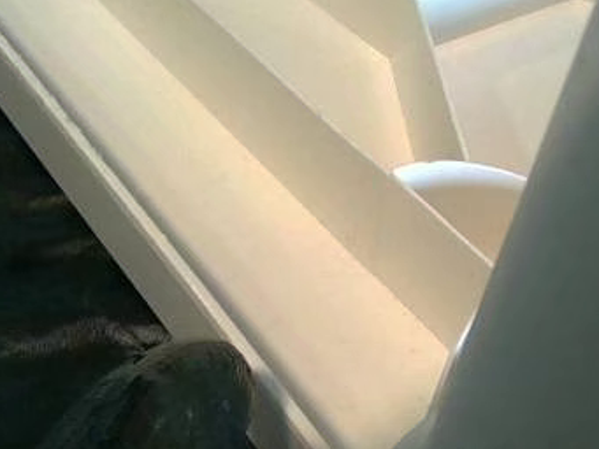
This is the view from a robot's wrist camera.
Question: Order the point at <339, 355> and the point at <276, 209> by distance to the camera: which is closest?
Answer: The point at <339, 355>

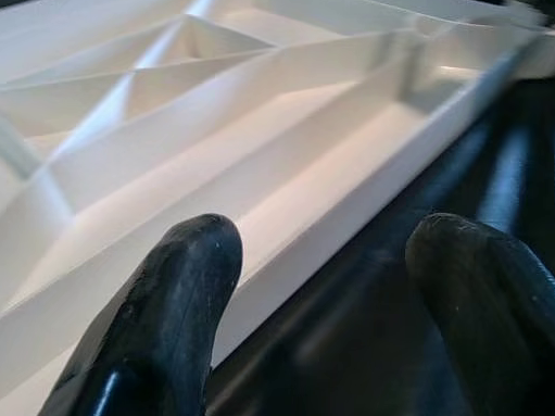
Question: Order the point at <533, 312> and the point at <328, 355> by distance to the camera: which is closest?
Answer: The point at <533, 312>

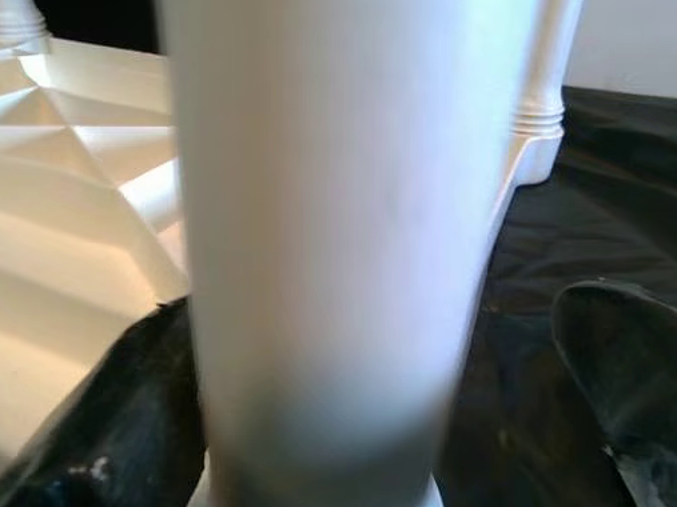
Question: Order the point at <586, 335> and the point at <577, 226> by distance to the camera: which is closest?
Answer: The point at <586, 335>

